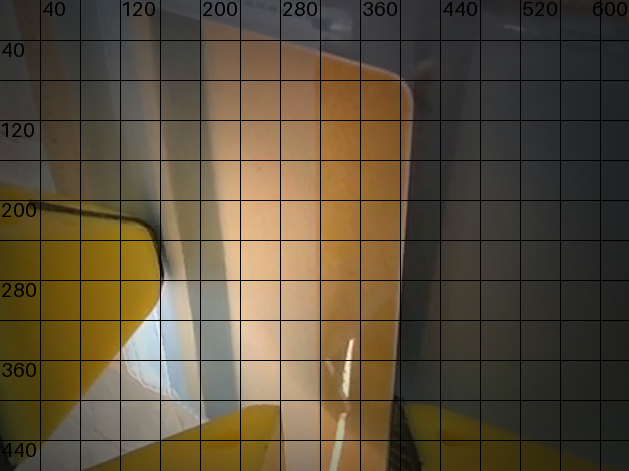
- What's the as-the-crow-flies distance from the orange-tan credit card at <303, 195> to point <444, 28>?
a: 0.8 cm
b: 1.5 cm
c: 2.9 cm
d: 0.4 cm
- c
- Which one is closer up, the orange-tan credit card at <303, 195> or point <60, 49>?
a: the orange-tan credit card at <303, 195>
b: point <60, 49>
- a
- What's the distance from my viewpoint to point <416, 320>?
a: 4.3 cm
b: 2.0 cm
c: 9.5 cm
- c
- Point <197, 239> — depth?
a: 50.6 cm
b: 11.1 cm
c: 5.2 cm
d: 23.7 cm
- b
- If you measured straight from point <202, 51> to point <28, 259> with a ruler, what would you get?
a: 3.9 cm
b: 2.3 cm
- a
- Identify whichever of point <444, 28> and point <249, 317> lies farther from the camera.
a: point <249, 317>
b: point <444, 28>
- a
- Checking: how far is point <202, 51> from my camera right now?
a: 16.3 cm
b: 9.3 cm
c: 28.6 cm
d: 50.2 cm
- b
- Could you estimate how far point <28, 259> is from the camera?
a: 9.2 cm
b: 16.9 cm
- a
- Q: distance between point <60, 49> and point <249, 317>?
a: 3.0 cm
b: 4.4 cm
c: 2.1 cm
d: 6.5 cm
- d
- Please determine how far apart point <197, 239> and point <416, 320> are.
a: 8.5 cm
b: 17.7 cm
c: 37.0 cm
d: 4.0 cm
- d
